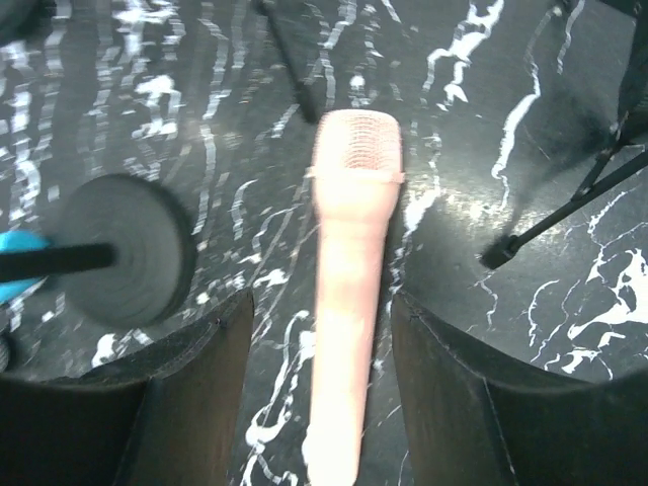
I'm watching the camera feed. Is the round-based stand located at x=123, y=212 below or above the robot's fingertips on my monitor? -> Above
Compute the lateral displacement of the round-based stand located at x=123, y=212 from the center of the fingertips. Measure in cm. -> 13.7 left
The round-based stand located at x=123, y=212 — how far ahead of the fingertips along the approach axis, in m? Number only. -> 0.112
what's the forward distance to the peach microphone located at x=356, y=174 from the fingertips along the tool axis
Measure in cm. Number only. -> 6.7
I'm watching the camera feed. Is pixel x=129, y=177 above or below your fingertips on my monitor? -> Above
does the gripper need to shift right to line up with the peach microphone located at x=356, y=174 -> Yes
